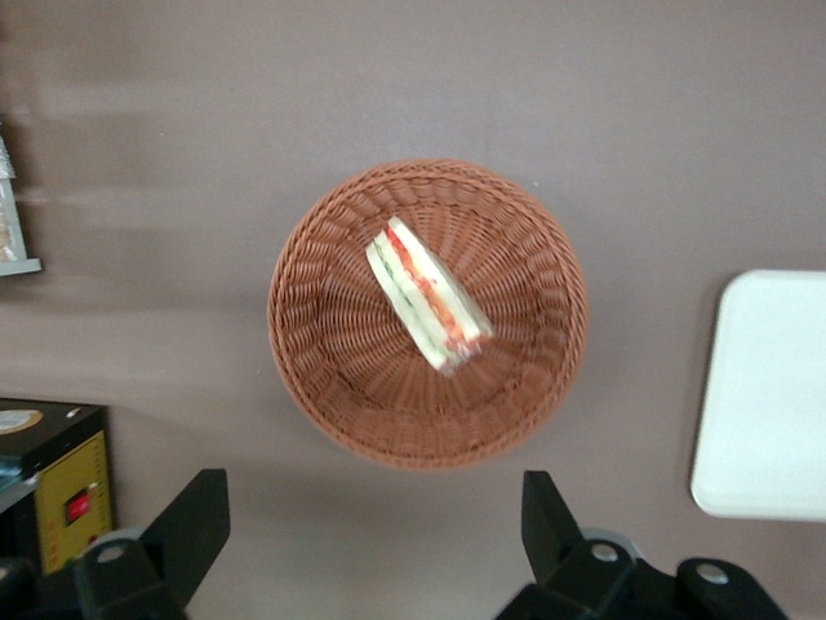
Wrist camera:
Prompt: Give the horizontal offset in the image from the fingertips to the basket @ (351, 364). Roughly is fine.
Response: 5 centimetres to the left, approximately.

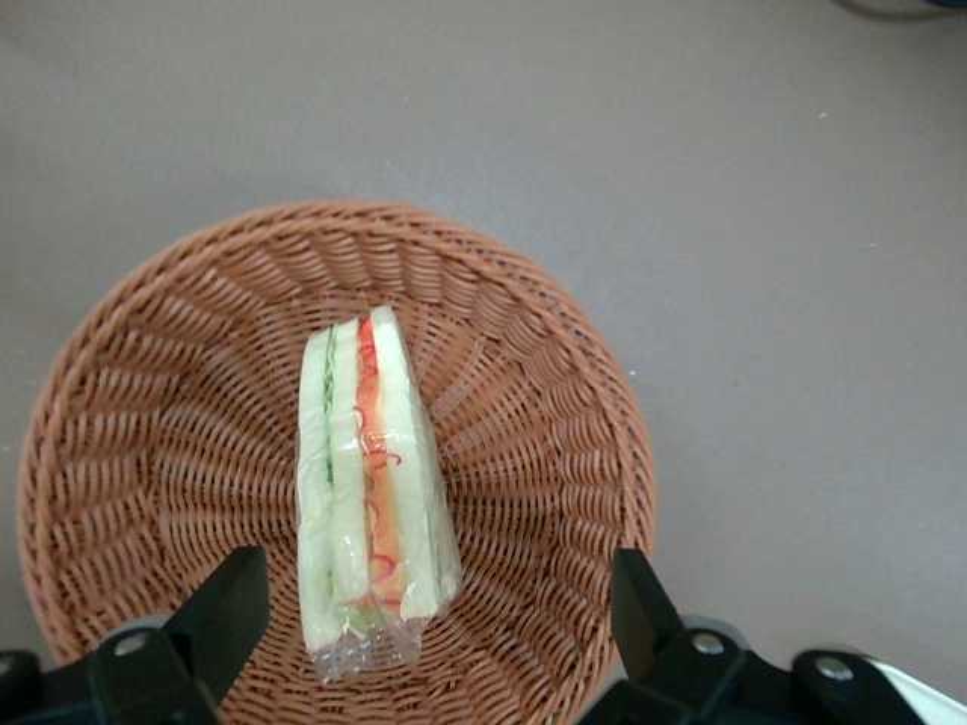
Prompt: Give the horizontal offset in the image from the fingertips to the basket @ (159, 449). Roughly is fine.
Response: 16 centimetres to the left, approximately.

